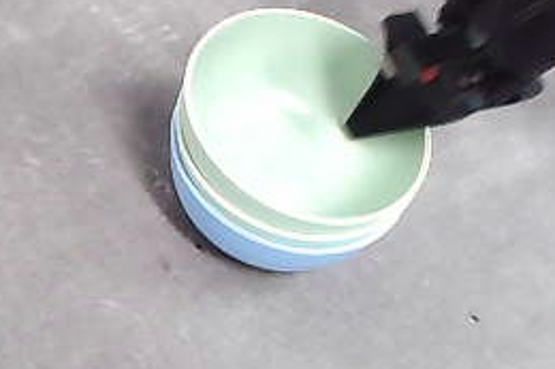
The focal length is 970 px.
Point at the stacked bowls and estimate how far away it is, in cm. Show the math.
Position in the image: (278, 126)
Edge pixels: (214, 28), (355, 250)
Span in pixels = √((355 − 214)² + (250 − 28)²) = 263 px
True span ≈ 15.2 cm
Depth = focal length × true span / span in pixels = 970 × 15.2 / 263 = 56.1 cm
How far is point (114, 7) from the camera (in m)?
0.650
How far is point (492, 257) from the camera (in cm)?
60.0
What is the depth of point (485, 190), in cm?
62.9
